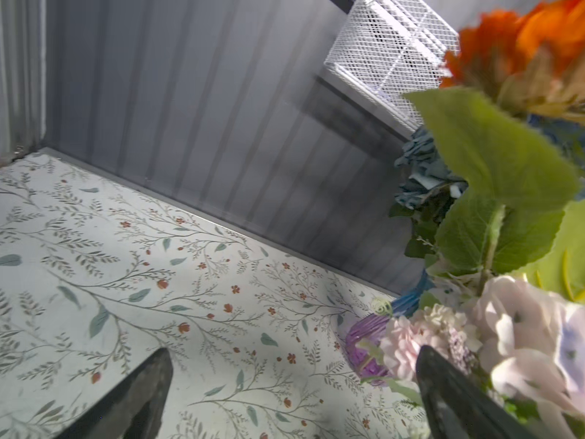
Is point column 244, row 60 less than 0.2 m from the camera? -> nope
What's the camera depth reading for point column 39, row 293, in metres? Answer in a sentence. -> Point column 39, row 293 sits about 0.289 m away.
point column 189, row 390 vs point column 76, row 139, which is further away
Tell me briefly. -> Looks like point column 76, row 139.
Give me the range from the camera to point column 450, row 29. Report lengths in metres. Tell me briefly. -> Around 0.386 m.
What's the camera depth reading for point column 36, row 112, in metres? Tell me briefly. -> Around 0.439 m.
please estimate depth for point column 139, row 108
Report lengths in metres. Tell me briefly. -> Roughly 0.452 m from the viewpoint.
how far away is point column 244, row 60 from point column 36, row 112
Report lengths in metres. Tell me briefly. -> Roughly 0.382 m.
